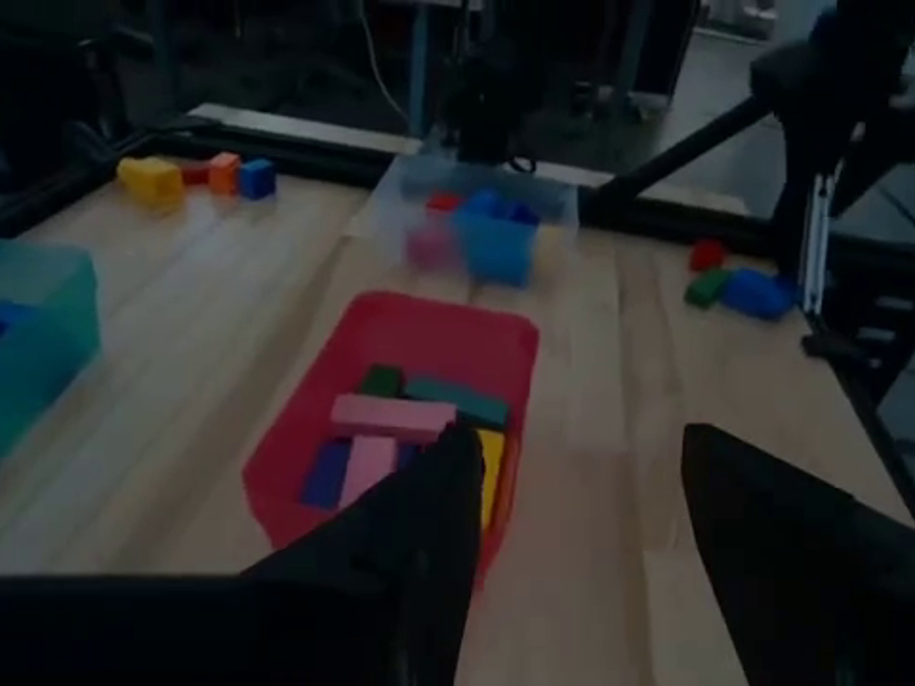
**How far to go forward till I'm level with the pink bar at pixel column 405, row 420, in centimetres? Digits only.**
23.9

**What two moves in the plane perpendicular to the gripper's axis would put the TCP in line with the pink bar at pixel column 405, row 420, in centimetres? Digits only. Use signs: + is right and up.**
-8.9, -11.3

